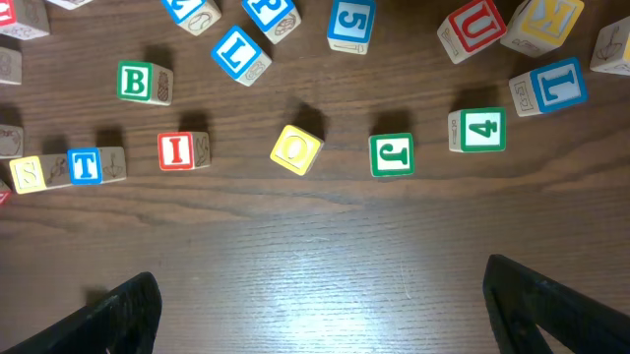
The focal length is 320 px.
<question>If the camera pans steadily, which direction, right or left, keeps the green cube at (145, 80) in view the longest?</question>
<answer>left</answer>
<question>To widen the gap between the green-faced cube at (477, 128) and the yellow-faced cube at (298, 146) by nudging only the yellow-faced cube at (298, 146), which side of the yellow-faced cube at (298, 146) do you touch, right or left, in the camera's view?</question>
<answer>right</answer>
<question>After turning the printed photo 180 degrees, which side of the yellow-faced cube at (298, 146) is the green cube at (145, 80) on, left or right?</question>
<answer>right</answer>
<question>Could the gripper sweep through the whole left half of the photo and hit the green-faced cube at (477, 128)?</question>
<answer>no</answer>
